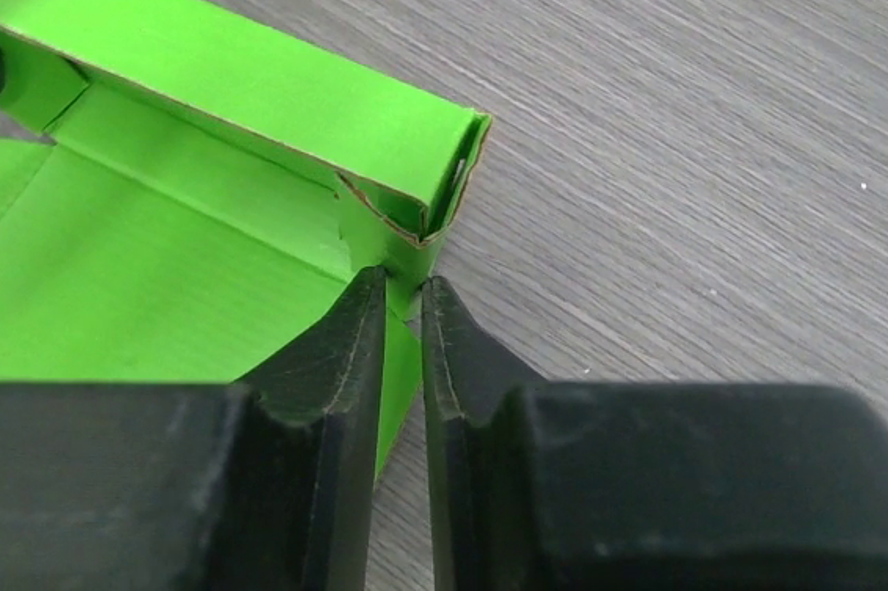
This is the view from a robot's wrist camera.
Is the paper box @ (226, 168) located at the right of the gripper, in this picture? no
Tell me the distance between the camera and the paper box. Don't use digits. nineteen centimetres
